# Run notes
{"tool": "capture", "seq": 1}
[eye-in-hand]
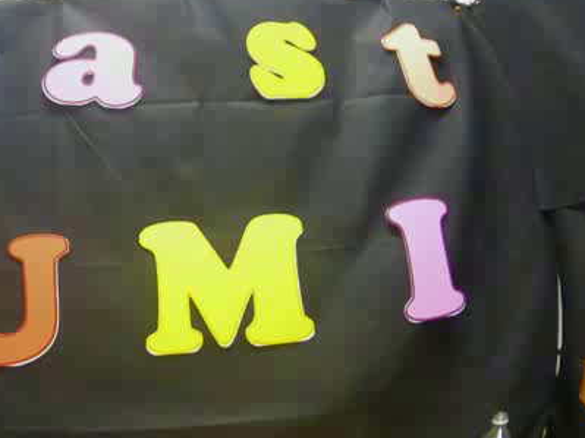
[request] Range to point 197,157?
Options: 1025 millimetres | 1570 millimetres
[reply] 1025 millimetres
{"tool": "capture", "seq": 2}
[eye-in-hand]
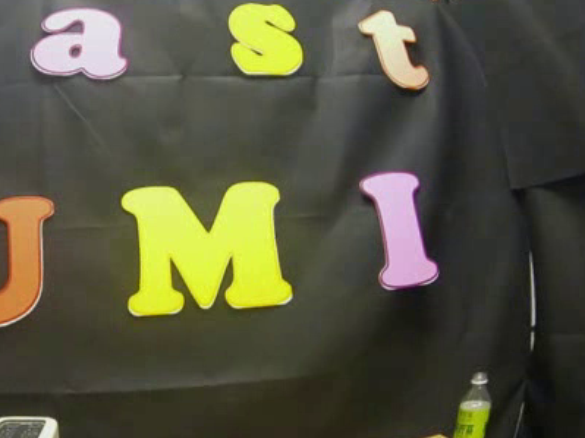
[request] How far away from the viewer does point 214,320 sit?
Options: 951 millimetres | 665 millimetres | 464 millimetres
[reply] 951 millimetres
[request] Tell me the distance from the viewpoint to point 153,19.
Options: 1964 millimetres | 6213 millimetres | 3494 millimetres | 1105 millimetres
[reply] 1105 millimetres
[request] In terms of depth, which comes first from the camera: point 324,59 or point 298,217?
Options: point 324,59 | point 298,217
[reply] point 298,217
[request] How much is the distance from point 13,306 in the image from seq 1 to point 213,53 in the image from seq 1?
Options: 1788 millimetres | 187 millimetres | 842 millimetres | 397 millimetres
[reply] 842 millimetres
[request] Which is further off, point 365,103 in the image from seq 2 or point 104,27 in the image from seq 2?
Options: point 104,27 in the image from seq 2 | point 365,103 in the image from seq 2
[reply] point 365,103 in the image from seq 2
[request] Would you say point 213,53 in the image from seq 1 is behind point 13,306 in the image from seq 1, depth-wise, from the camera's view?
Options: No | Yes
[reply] Yes
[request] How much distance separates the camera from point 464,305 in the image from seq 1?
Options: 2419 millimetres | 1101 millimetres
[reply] 1101 millimetres
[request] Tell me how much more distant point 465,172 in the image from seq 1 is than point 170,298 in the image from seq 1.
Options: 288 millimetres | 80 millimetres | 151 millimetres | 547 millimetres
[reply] 288 millimetres
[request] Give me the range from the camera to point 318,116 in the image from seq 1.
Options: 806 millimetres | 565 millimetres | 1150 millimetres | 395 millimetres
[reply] 1150 millimetres
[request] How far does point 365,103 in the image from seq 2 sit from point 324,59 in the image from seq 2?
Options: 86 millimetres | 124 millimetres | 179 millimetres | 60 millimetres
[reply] 179 millimetres
